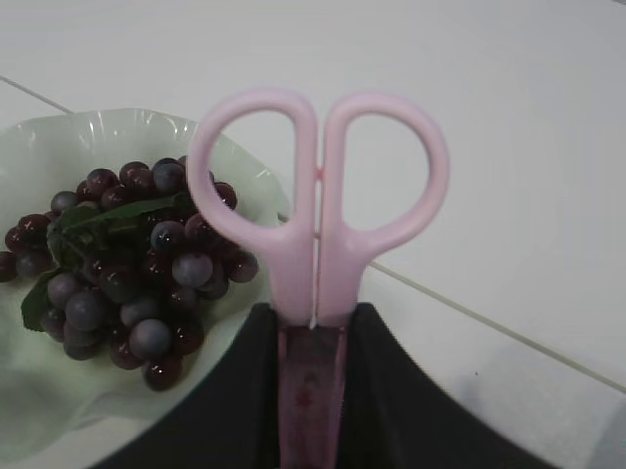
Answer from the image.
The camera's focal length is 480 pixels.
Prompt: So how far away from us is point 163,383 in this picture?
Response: About 23.0cm

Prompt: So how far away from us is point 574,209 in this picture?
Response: About 37.0cm

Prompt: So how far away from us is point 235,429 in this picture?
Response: About 6.9cm

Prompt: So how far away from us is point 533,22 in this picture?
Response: About 56.3cm

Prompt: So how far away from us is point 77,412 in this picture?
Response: About 22.9cm

